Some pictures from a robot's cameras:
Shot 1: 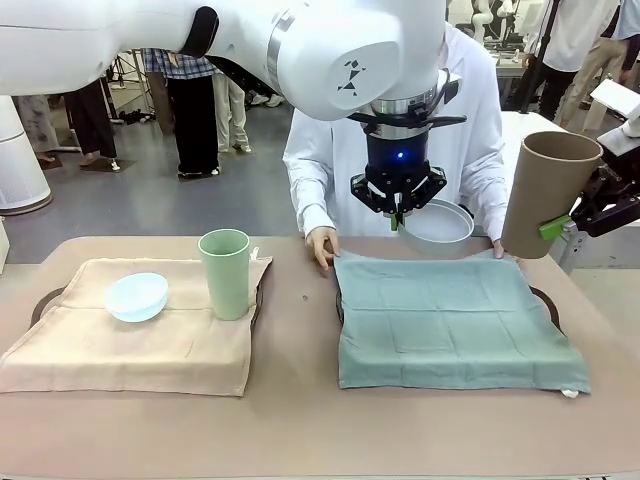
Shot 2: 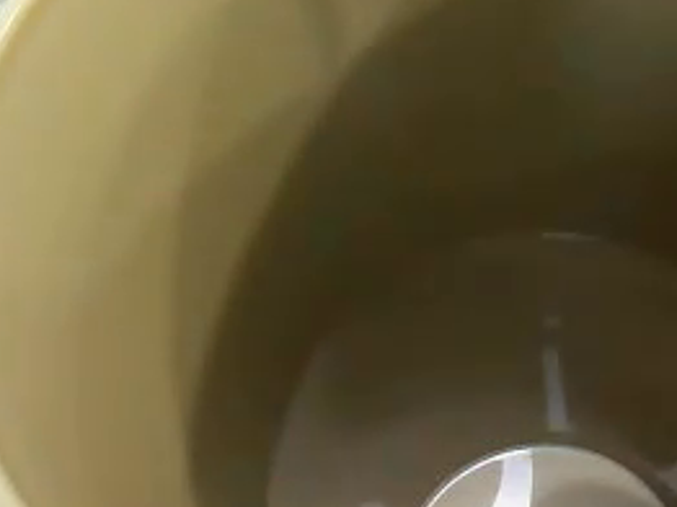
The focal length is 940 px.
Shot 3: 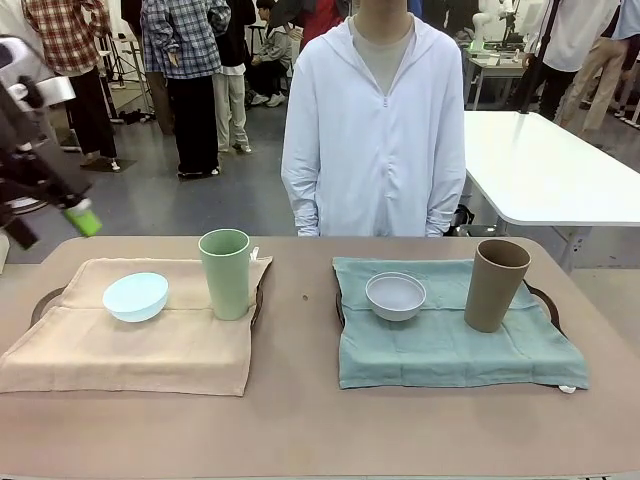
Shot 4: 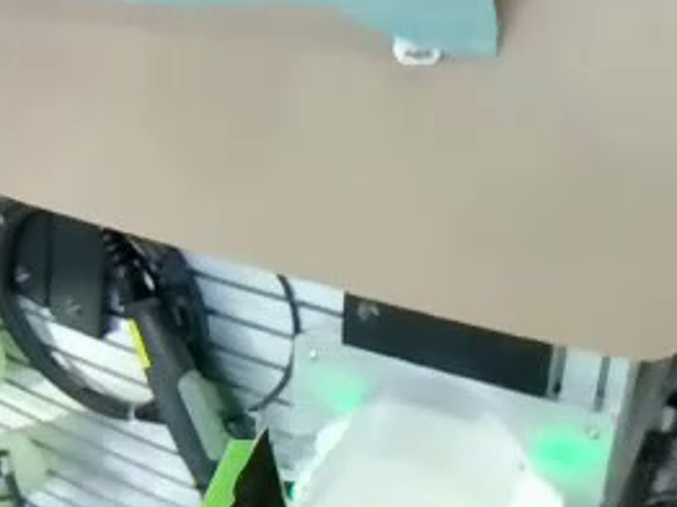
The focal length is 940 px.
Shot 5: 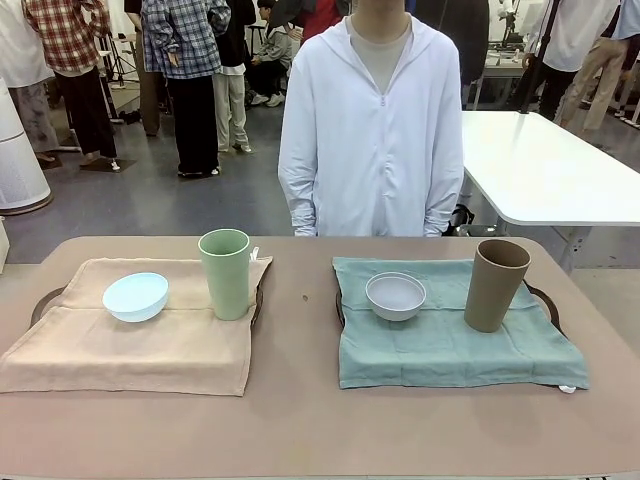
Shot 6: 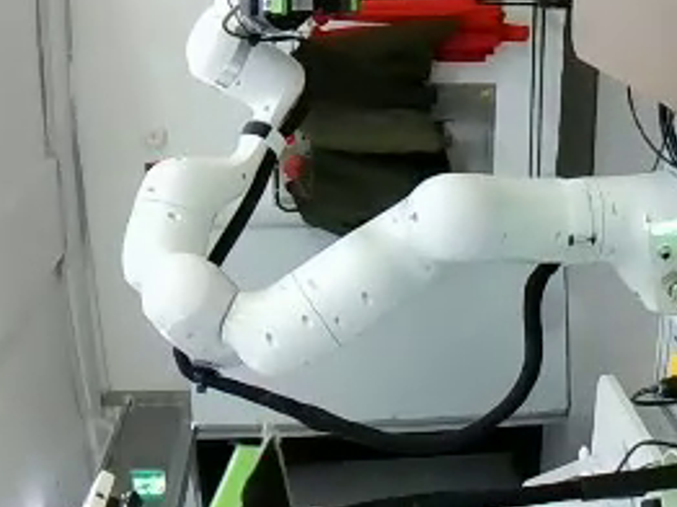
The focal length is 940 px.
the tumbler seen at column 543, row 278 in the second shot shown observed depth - 0.148 m.
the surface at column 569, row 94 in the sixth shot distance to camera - 4.448 m.
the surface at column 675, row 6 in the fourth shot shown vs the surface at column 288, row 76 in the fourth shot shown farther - The surface at column 288, row 76 in the fourth shot shown.
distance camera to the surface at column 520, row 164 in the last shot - 4.720 m.
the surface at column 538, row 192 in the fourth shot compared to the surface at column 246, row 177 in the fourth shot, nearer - The surface at column 538, row 192 in the fourth shot.
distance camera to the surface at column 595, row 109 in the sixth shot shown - 4.306 m.
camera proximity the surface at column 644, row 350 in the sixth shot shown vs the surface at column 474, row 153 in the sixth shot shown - The surface at column 644, row 350 in the sixth shot shown.
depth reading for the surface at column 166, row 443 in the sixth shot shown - 4.616 m.
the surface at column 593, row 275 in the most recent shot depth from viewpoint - 4.195 m.
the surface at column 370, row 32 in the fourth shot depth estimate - 0.433 m.
